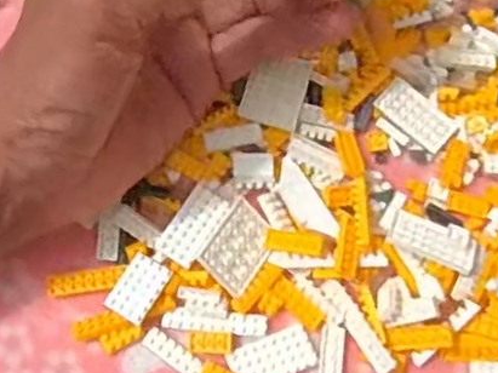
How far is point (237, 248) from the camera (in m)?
0.290
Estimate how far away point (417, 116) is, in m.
0.309
